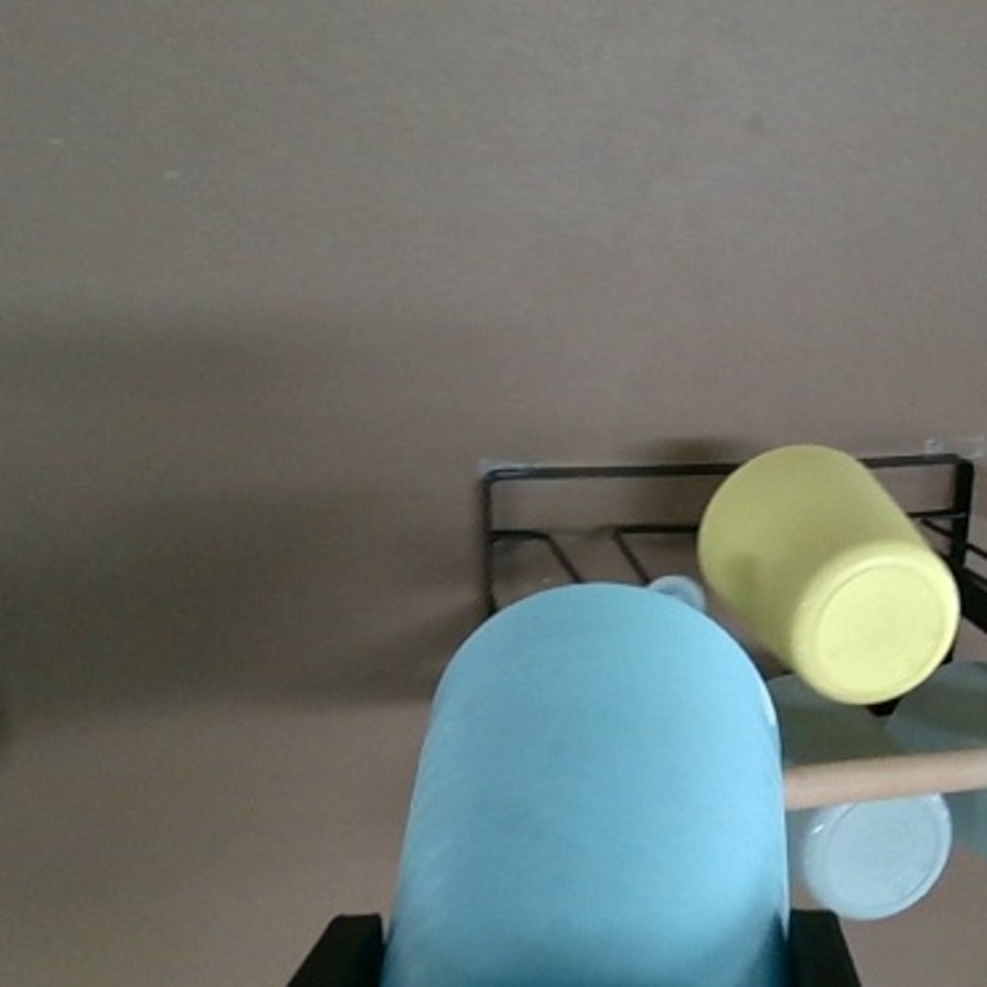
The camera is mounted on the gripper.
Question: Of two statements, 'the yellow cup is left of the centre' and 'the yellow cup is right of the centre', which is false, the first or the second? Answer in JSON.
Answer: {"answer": "the first"}

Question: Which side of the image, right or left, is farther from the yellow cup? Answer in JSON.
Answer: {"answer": "left"}

